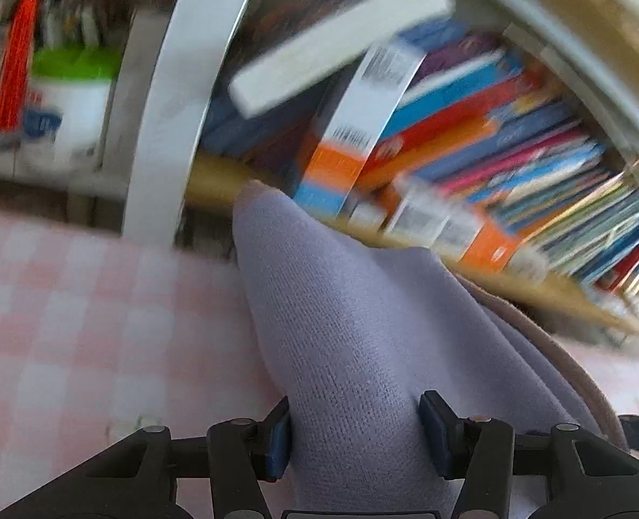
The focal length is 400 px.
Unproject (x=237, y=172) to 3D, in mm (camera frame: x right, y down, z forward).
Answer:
(-68, -72, 322)

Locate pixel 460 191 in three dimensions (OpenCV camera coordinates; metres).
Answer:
(0.141, -0.072, 0.386)

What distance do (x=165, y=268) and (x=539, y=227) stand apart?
406 mm

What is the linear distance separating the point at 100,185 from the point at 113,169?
1.9cm

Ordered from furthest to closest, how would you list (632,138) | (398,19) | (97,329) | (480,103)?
(632,138) → (480,103) → (398,19) → (97,329)

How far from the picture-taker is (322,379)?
0.124 metres

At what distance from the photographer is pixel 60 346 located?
17.5 centimetres

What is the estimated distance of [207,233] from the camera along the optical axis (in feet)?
1.068

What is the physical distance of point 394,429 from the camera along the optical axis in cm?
11.3

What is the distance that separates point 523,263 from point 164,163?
1.182ft

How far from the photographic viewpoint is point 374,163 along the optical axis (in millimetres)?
352

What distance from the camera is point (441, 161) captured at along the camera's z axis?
14.44 inches

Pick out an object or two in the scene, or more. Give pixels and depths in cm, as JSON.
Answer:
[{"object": "pink checked tablecloth", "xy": [66, 322], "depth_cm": 18.9}]

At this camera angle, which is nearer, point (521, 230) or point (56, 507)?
point (56, 507)

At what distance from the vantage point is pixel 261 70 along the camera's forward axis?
209 mm

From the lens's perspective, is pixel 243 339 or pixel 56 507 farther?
pixel 243 339

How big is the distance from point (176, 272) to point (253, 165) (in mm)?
126

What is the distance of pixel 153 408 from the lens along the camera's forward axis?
17.2 cm
